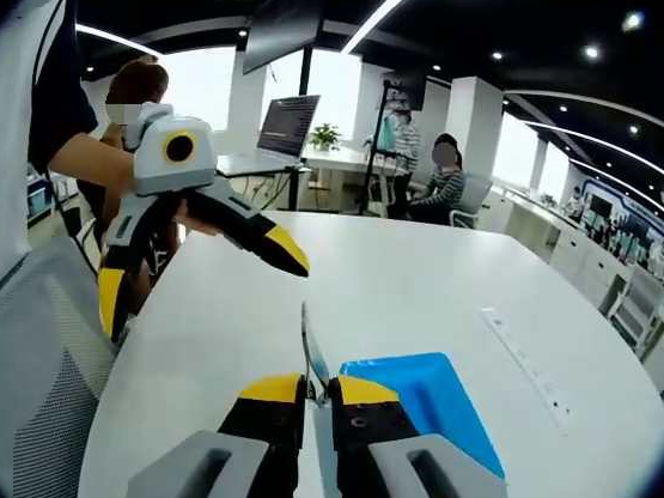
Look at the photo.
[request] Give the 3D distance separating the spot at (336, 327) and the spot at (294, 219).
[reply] Around 0.399 m.
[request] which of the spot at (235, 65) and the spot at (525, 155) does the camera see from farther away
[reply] The spot at (525, 155).
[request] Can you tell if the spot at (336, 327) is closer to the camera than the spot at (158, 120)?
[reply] No.
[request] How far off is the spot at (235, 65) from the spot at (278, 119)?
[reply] Around 3.800 m.
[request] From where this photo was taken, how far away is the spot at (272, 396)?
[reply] Around 0.081 m.
